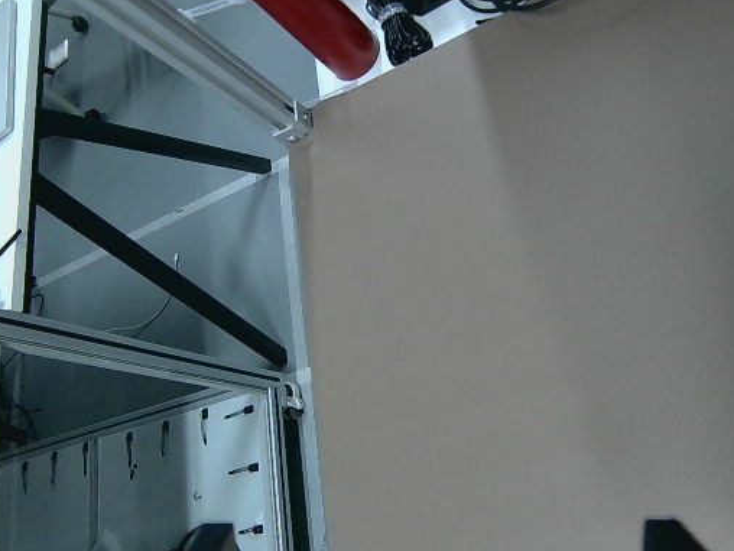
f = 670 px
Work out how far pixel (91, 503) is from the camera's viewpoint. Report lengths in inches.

78.9 inches

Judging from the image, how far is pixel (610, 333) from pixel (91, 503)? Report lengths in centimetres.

188.6 centimetres

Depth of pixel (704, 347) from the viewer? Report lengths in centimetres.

50.7 centimetres

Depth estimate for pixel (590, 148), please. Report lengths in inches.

23.4 inches

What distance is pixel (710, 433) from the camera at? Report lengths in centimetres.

49.0 centimetres

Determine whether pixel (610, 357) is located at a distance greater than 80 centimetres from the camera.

no

